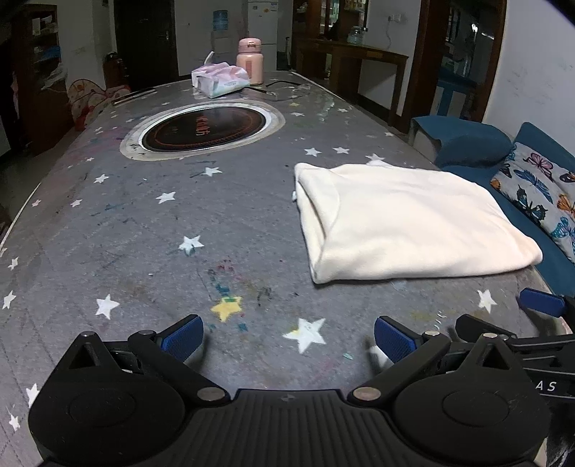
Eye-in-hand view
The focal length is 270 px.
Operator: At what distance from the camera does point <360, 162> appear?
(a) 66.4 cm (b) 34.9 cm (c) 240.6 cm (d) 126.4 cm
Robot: b
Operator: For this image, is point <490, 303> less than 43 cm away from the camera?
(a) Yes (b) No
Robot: a
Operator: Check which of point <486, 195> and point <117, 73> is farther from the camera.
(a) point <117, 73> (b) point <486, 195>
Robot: a
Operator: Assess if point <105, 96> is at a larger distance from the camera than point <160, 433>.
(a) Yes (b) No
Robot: a
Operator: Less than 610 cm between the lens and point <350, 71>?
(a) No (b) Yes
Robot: b
